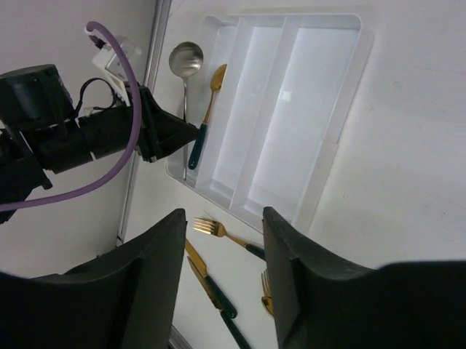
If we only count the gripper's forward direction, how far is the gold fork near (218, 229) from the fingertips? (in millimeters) About 153 mm
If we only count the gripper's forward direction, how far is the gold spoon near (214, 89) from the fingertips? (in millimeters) About 322 mm
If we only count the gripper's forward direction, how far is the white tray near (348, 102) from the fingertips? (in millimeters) About 189 mm
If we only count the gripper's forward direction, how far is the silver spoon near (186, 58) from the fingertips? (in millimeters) About 291 mm
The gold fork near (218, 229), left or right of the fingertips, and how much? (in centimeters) Left 1.9 cm
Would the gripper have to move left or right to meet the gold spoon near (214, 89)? Left
